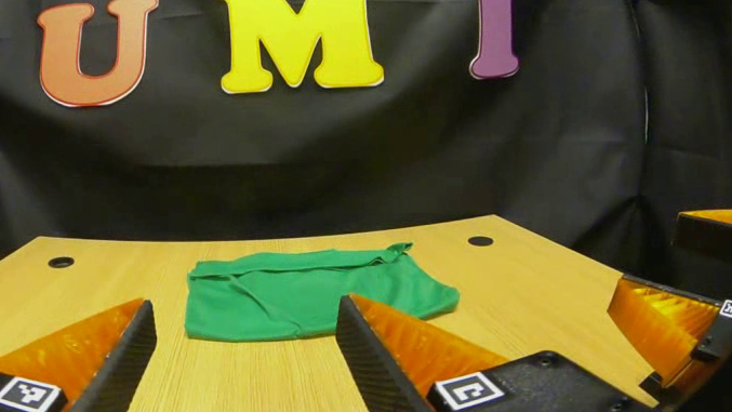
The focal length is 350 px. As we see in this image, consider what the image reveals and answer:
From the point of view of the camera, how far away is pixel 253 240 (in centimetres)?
66.4

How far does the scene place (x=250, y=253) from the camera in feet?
1.982

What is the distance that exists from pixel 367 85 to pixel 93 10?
644mm

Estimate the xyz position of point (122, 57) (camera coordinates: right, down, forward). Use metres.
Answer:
(-0.477, -0.335, 0.507)

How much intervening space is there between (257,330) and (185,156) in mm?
426

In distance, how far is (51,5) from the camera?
39.6 cm

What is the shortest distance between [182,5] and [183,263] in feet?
1.978

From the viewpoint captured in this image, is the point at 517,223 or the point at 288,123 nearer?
the point at 288,123

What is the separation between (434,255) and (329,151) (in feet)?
1.046

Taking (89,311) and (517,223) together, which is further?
(517,223)

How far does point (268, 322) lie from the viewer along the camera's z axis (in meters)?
0.409

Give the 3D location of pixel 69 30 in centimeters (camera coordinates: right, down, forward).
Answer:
(-60.3, -41.3, 43.7)

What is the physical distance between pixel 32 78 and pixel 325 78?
0.654 metres

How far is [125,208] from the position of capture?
60.5cm

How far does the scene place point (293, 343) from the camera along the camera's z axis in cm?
38.6

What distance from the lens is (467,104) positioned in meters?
0.799

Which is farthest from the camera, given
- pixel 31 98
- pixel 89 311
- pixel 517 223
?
pixel 517 223

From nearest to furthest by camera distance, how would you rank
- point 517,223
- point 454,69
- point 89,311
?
point 89,311
point 454,69
point 517,223

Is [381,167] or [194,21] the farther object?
[381,167]

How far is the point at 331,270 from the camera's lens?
55.2cm

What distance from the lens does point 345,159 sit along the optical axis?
733mm

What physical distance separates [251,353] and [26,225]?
2.207ft

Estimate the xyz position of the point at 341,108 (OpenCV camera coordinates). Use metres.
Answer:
(-0.046, -0.225, 0.690)
